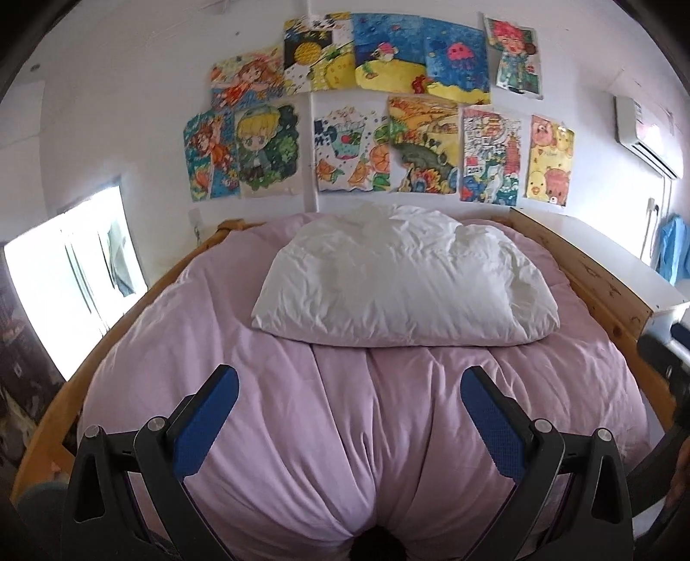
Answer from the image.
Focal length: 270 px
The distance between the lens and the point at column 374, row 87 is 27.9 in.
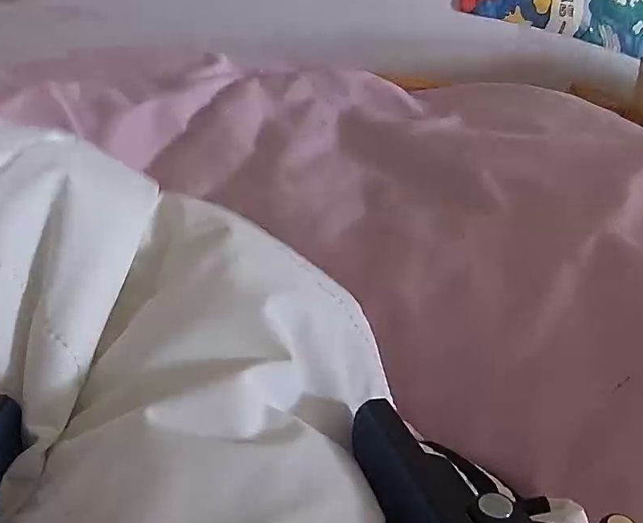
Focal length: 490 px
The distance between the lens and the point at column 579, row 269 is 7.5 in.
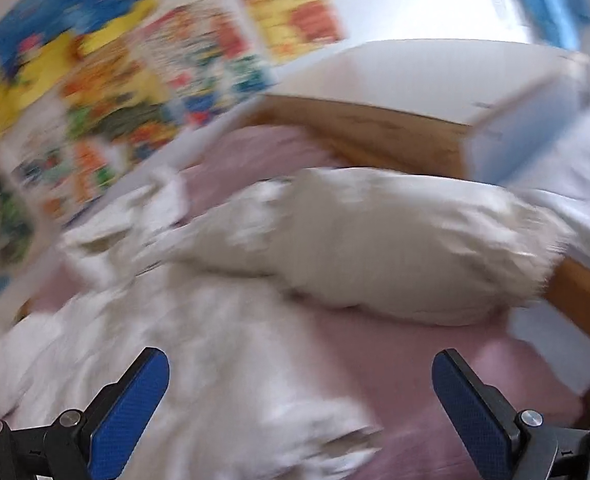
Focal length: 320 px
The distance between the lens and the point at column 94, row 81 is 27.0 in.
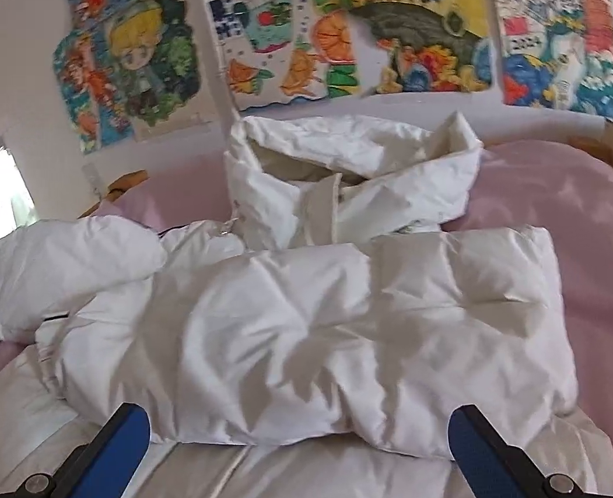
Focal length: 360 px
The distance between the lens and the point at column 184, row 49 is 26.9 in.
